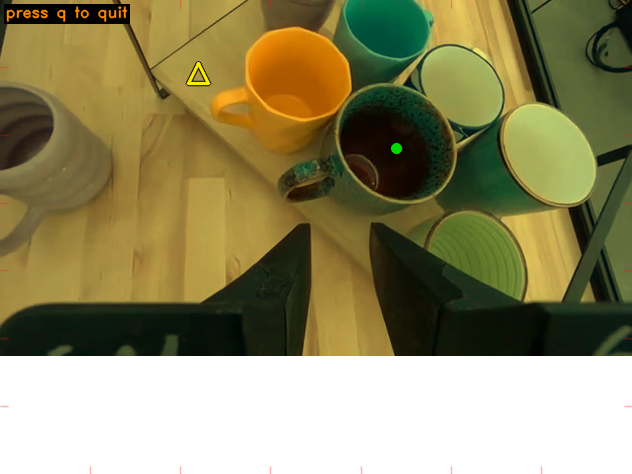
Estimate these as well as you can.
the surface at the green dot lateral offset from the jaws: Right 2.7 inches
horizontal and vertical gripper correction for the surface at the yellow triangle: Left 5.4 inches and up 1.6 inches
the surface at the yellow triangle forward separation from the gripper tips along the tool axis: 10.7 inches
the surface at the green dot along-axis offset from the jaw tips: 8.1 inches
